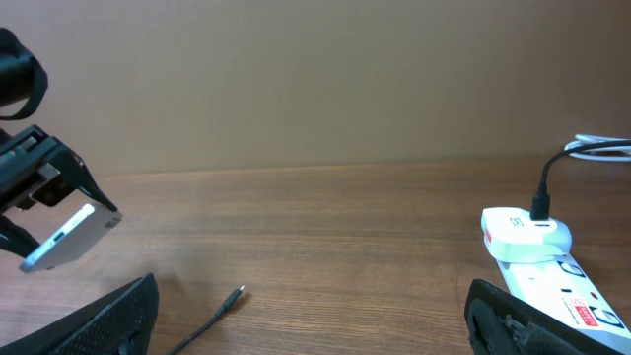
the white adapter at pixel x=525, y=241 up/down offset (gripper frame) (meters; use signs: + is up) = -0.106
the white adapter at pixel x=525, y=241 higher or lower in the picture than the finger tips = higher
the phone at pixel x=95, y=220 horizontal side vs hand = left
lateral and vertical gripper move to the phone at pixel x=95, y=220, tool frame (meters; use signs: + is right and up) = [-0.193, -0.081]
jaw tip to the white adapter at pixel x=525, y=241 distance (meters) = 0.281
